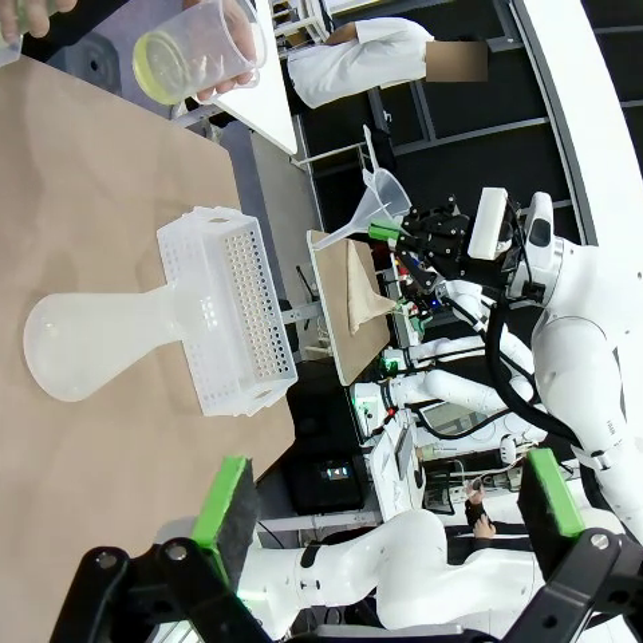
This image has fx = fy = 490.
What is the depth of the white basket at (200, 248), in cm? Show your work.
Physical size ≈ 28.8 cm
Opposite edges: (201, 208), (253, 412)
Size in the image = √((253 - 201)² + (412 - 208)²) = 211 px
Depth = focal length · physical size / size in the image = 490 · 28.8 / 211 = 66.9 cm
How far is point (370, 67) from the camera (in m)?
2.166
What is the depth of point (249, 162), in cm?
331.4
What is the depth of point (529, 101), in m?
4.262
